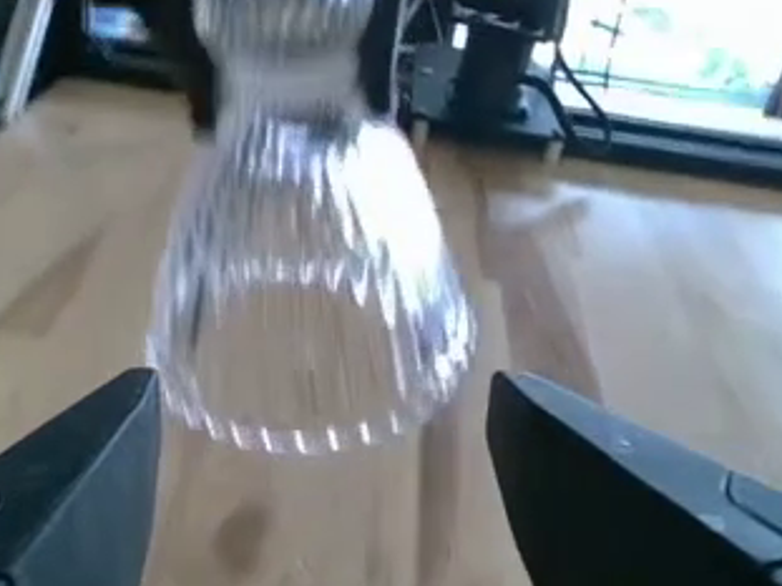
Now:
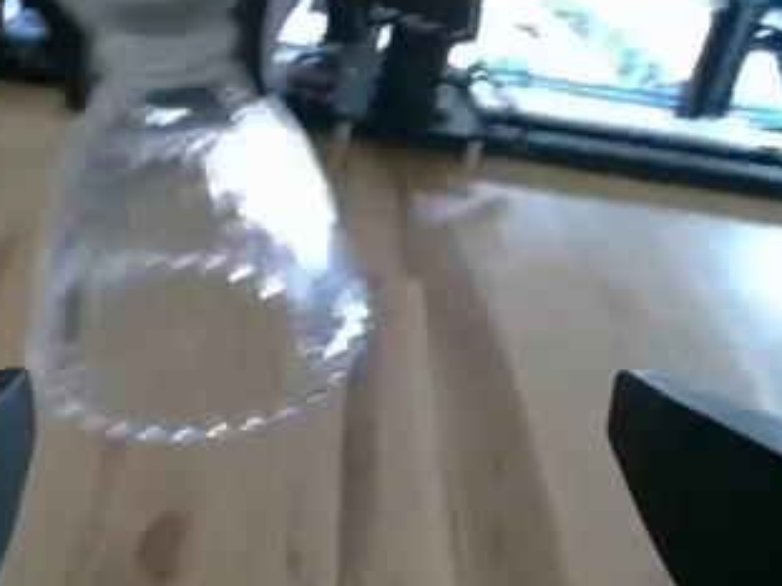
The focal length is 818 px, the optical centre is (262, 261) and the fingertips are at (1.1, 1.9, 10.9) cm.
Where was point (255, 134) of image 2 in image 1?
[373, 157]
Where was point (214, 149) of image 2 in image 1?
[334, 171]
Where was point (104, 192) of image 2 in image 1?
[229, 210]
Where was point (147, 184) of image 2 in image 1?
[268, 203]
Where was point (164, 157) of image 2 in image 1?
[285, 178]
